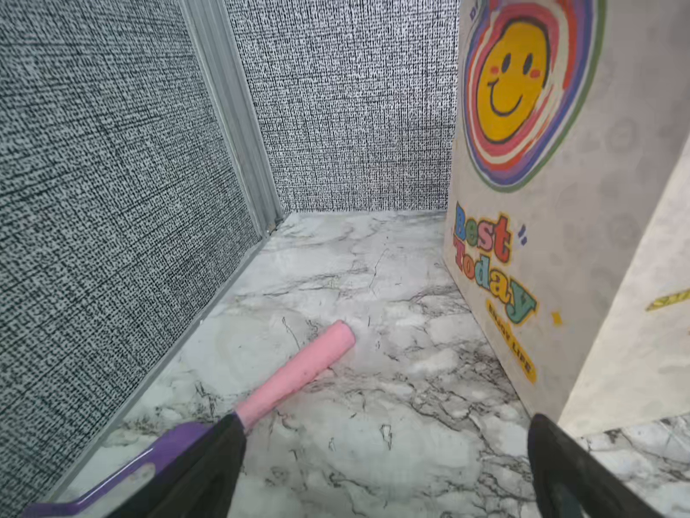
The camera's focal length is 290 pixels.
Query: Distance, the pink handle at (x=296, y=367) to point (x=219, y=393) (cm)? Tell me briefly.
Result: Estimated: 6.8 centimeters.
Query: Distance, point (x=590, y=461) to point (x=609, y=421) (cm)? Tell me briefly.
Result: Estimated: 14.9 centimeters.
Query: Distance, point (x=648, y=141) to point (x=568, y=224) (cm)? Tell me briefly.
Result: Estimated: 4.5 centimeters.
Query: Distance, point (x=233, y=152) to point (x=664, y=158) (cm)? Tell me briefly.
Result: Estimated: 52.8 centimeters.
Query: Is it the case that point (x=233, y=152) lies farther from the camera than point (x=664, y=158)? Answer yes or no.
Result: yes
